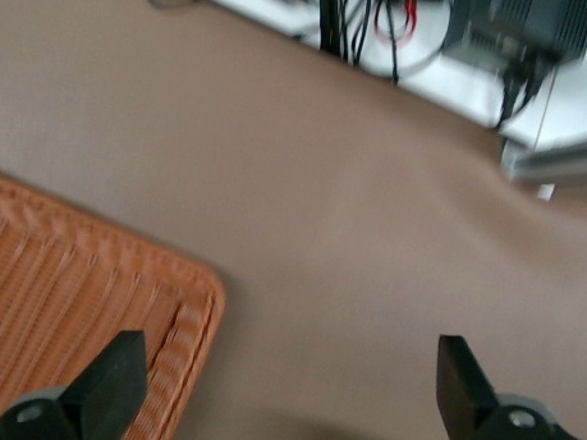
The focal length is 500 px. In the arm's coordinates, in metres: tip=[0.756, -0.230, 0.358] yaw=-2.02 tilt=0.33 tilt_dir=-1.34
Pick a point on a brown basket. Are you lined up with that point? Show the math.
Brown basket: pixel (27, 260)
Spot straight below the gripper: (225, 277)
Error right in the image ≈ -0.181 m
Error up in the image ≈ 0.024 m
Image right, in the arm's axes = (cos(yaw), sin(yaw)) = (cos(-2.02), sin(-2.02)) = (-0.434, -0.901)
Image up, in the arm's axes = (-sin(yaw), cos(yaw)) = (0.901, -0.434)
Move = error right × image right + error up × image up = -0.181 × (-0.434, -0.901) + 0.024 × (0.901, -0.434) = (0.100, 0.153) m
Goal = tip + move = (0.756, -0.230) + (0.100, 0.153) = (0.856, -0.077) m
Distance to move = √(0.100² + 0.153²) = 0.183 m
Lined up (within 0.02 m)? 0.183 ≥ 0.02, so no
